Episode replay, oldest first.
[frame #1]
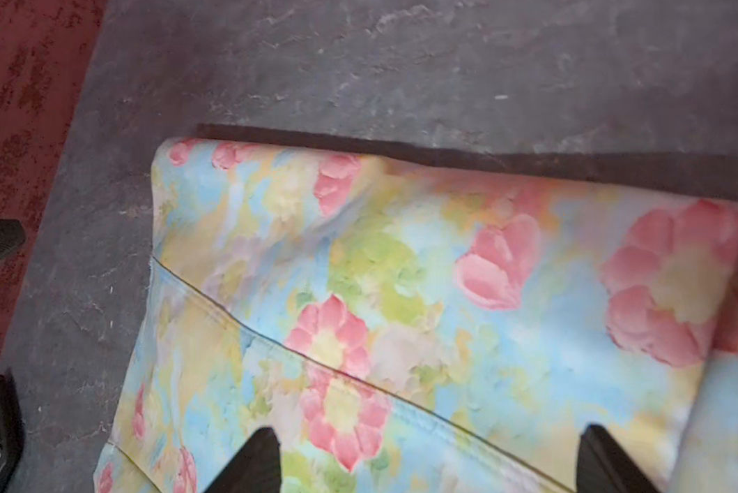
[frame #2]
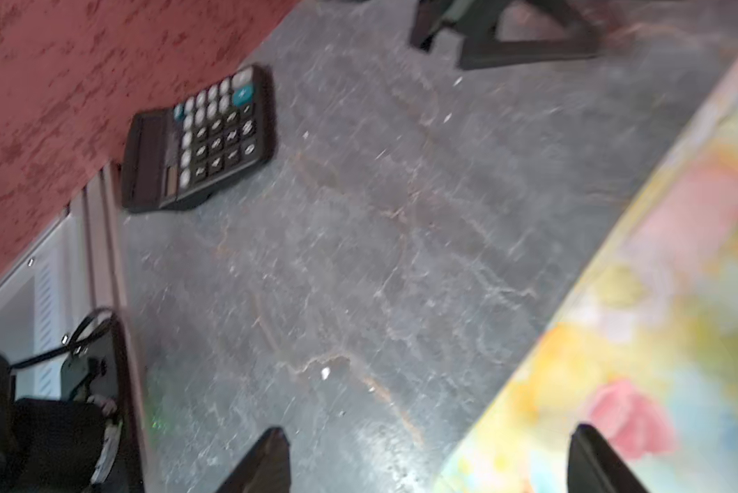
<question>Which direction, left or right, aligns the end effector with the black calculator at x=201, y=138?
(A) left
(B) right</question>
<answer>(A) left</answer>
